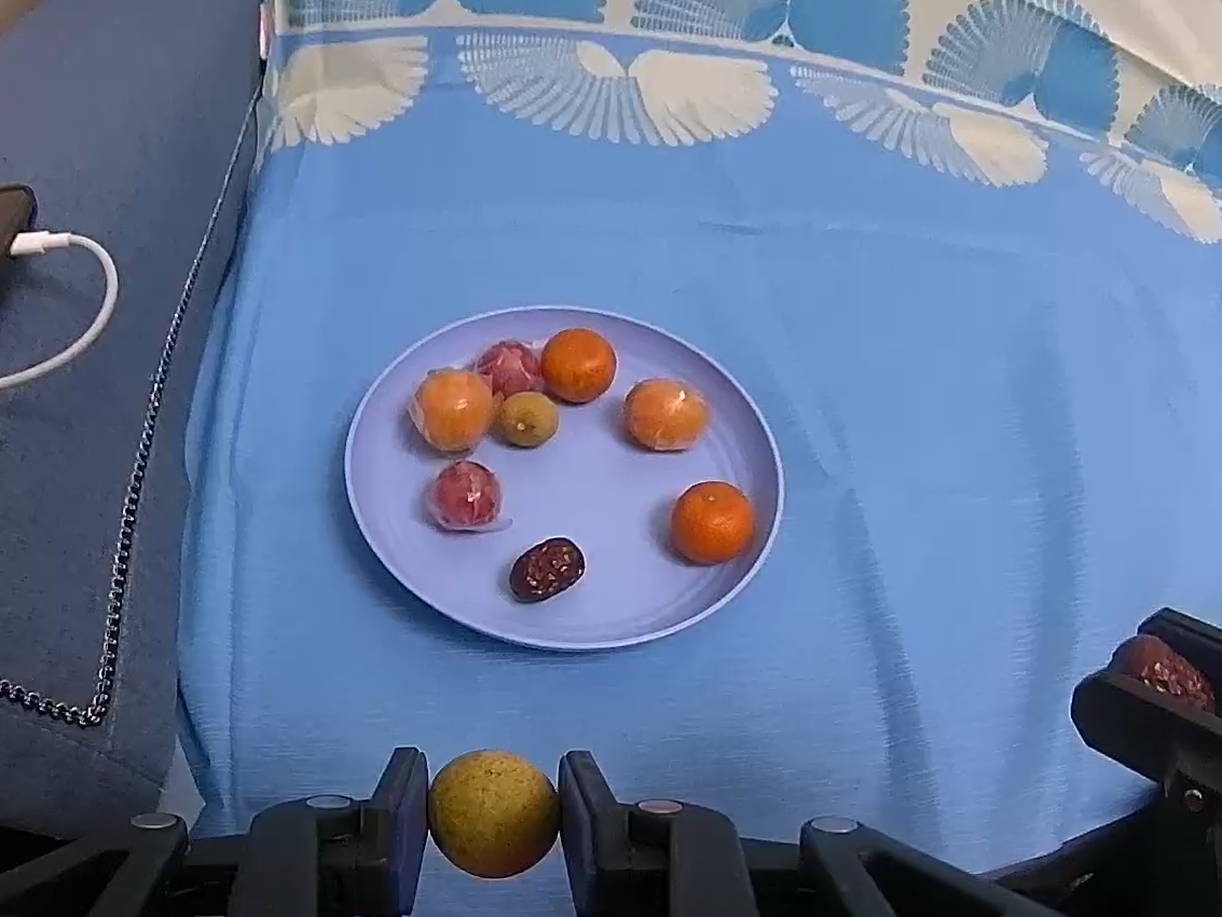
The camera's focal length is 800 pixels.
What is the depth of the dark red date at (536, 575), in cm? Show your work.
Real size ≈ 3.4 cm
Edges: (510, 592), (579, 549)
Size in pixels = √((579 − 510)² + (592 − 549)²) = 81 px
Distance = focal length × real size ÷ size in pixels = 800 × 3.4 ÷ 81 = 33.6 cm
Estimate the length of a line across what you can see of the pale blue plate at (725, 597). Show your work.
Real size ≈ 20.1 cm
Edges: (343, 460), (782, 497)
Size in pixels = √((782 − 343)² + (497 − 460)²) = 441 px
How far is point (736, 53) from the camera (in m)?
0.593
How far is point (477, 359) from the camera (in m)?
0.401
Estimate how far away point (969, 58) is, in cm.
57.5
